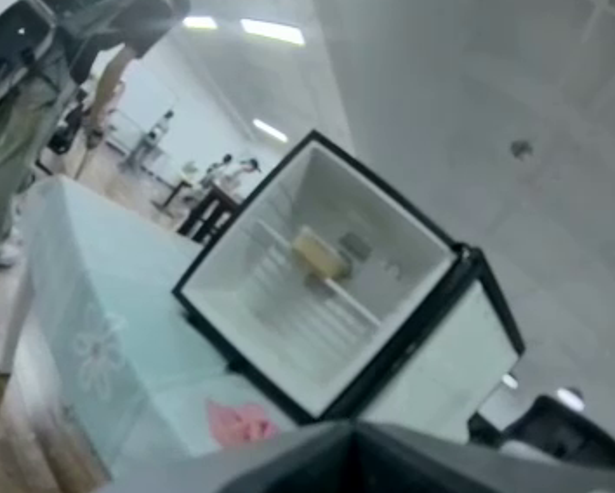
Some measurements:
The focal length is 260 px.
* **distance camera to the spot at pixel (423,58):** 178cm.
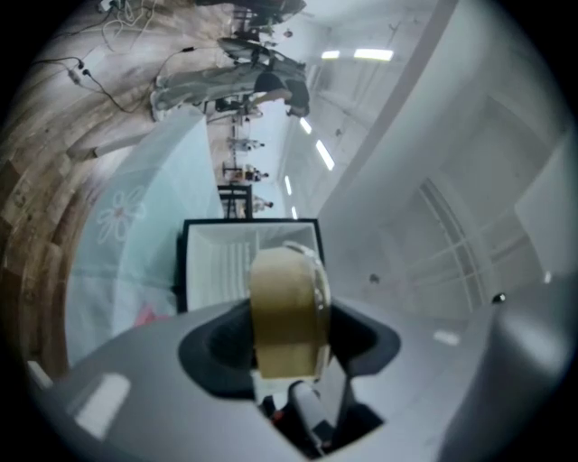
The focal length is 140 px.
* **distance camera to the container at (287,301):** 8cm.
